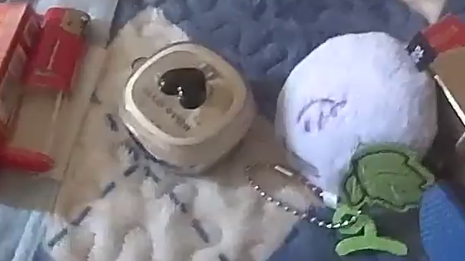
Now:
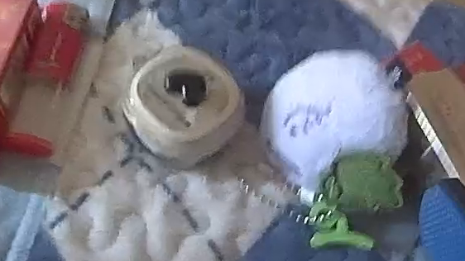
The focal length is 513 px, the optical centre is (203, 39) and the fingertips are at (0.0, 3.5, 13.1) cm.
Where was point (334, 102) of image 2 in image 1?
[350, 90]
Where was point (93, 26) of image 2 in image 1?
[95, 29]
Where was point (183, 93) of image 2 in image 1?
[180, 94]
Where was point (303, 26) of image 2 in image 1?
[324, 10]
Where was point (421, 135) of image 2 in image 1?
[456, 121]
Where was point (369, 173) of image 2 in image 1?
[394, 170]
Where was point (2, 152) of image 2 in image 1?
[1, 169]
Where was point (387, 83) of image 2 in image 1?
[409, 65]
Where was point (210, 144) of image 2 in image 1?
[216, 148]
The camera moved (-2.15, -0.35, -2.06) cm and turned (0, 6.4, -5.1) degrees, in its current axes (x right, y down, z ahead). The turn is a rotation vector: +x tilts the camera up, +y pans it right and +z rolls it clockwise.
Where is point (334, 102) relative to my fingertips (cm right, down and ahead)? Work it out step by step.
Same point in image 1: (350, 90)
Lens distortion: small
Corrected for the turn = (350, 90) rotated by (0, -6.4, 5.1) degrees = (285, 99)
Disparity in x = 285 − 334 = -49 px
Pixels from centre = 285 − 203 = 82 px
Depth = (focal length × move right − pixels from centre × move ahead) / disparity = (513 × (-2.15) − 82 × (-2.06)) / (-49) = (-1102.95 − (-168.92)) / (-49) = -934.03 / (-49) = 19.1 cm
Right of the camera ≈ 5.0 cm
Down from the camera ≈ 2.4 cm
From the fingertips = (right, down, depth) − fingertips = (5.0, 2.4, 19.1) − (0.0, 3.5, 13.1) = (5.0, -1.1, 6.0) cm
Between the fingers? no
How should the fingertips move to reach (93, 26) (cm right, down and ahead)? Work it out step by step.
Same point in image 1: (95, 29)
Lens distortion: small
Corrected for the turn = (95, 29) rotated by (0, -6.4, 5.1) degrees = (35, 16)
Disparity in x = 35 − 93 = -58 px
Pixels from centre = 35 − 203 = -168 px
Depth = (focal length × move right − pixels from centre × move ahead) / disparity = (513 × (-2.15) − (-168) × (-2.06)) / (-58) = (-1102.95 − 346.08) / (-58) = -1449.03 / (-58) = 25.0 cm
Right of the camera = (x − centre x) × depth / focal length = (93 − 203) × 25.0 / 513 = -5.4 cm
Down from the camera = (y − centre y) × depth / focal length = (26 − 39) × 25.0 / 513 = -0.6 cm
From the fingertips = (right, down, depth) − fingertips = (-5.4, -0.6, 25.0) − (0.0, 3.5, 13.1) = (-5.4, -4.1, 11.9) cm
Between the fingers? no
